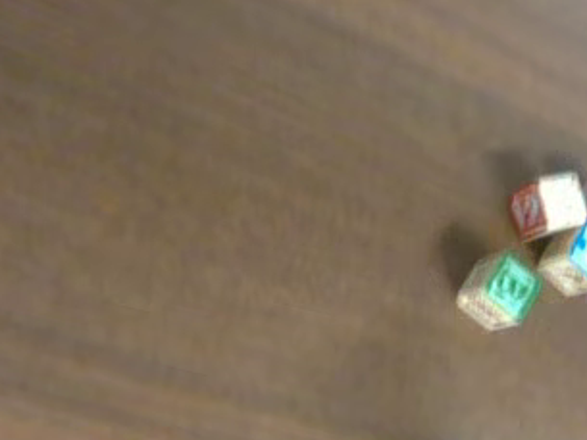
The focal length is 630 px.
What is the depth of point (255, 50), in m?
0.37
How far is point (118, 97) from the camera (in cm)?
33.6
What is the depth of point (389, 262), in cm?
37.0
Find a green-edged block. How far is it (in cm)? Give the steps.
Position in the image: (512, 287)
Endpoints: (493, 272), (533, 302)
Apparent size = √((533 - 493)² + (302 - 272)²) = 50 px
Actual size ≈ 3.0 cm
Distance = focal length × actual size / apparent size = 630 × 3.0 / 50 = 37.8 cm
